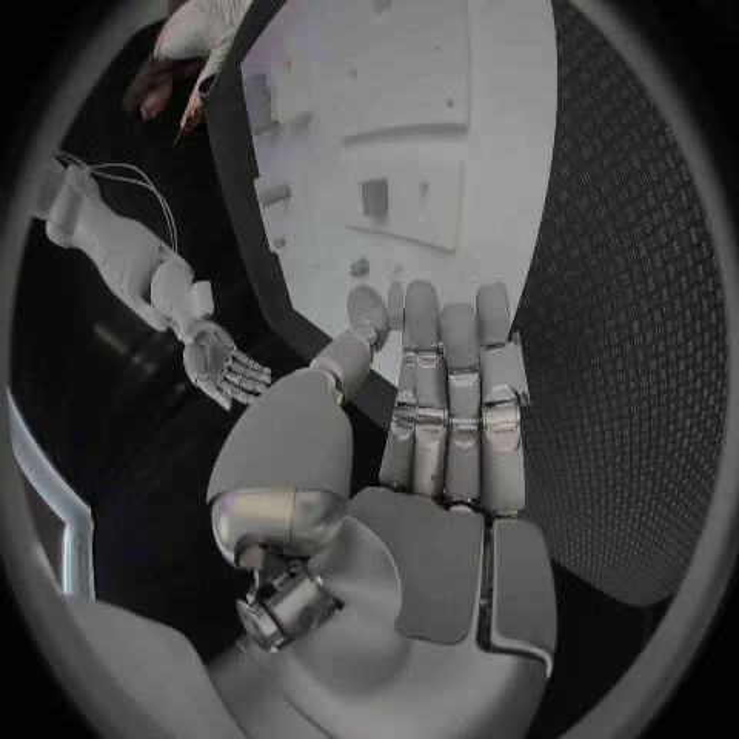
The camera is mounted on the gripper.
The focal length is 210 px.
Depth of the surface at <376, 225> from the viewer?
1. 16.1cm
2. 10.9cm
1. 16.1cm
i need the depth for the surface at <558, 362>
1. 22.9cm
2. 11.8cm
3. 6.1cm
2. 11.8cm
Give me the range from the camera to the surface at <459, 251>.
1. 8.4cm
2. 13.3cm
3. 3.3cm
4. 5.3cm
2. 13.3cm
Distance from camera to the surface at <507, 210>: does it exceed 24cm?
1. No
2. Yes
1. No
